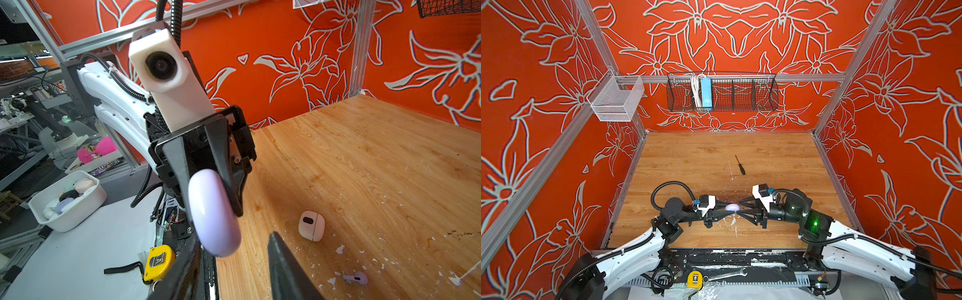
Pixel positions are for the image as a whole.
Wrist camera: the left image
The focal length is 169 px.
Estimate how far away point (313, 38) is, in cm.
65.0
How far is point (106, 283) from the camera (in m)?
0.354
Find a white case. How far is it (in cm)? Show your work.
Location: (311, 225)
Edge pixels: (308, 239), (315, 212)
Size in the image = sqrt((315 - 308)**2 + (239 - 212)**2) = 28 px
True size ~ 5.1 cm
Depth = focal length * true size / size in the image = 169 * 5.1 / 28 = 30.8 cm
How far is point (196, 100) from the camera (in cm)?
15.9
